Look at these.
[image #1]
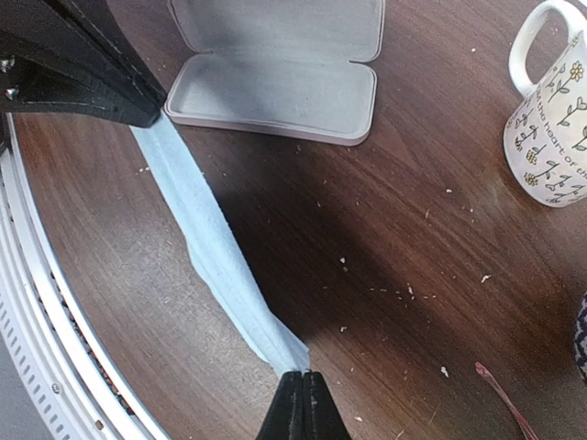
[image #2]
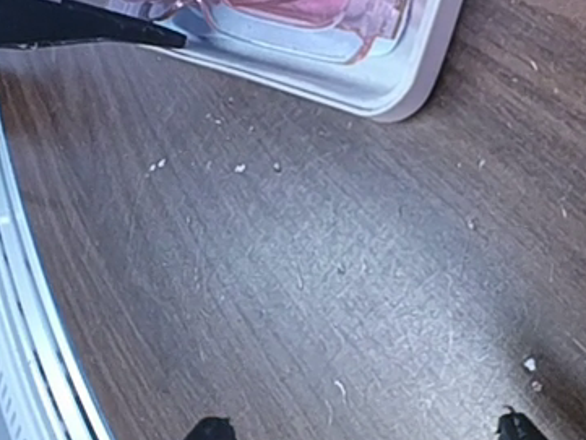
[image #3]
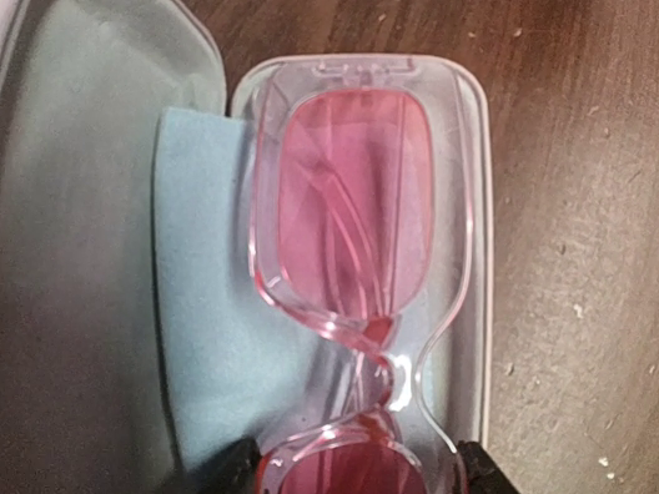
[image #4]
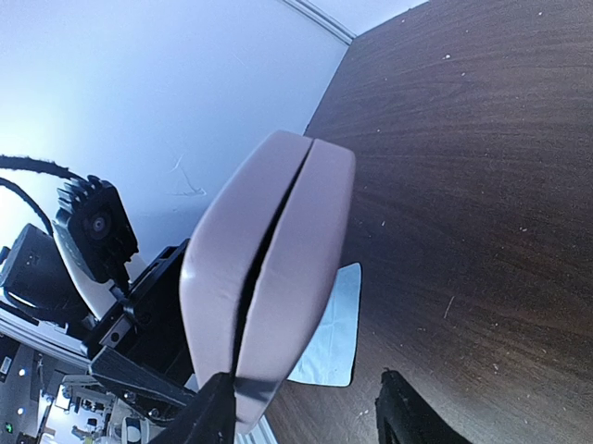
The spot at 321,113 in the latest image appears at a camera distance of 63.0 cm.
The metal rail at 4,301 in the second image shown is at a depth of 35.0 cm.
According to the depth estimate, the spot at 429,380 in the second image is 14.8 cm from the camera.
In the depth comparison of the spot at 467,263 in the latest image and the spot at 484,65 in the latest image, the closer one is the spot at 467,263 in the latest image.
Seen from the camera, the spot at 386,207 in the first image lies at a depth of 20.5 cm.
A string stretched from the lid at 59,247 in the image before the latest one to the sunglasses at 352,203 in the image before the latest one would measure 6.5 cm.
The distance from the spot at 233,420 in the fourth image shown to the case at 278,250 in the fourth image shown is 6.4 cm.
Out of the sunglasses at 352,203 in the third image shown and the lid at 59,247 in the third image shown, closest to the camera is the lid.
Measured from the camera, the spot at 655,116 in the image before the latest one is 11.0 cm away.
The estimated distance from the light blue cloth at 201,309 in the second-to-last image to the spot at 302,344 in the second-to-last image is 2.5 cm.
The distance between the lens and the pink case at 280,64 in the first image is 23.5 cm.
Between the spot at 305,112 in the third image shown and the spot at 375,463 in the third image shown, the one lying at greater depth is the spot at 305,112 in the third image shown.
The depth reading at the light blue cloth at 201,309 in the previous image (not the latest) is 9.1 cm.
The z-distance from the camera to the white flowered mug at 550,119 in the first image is 13.6 cm.
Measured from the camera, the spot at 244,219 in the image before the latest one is 10.0 cm away.
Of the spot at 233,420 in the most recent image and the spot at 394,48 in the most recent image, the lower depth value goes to the spot at 233,420 in the most recent image.
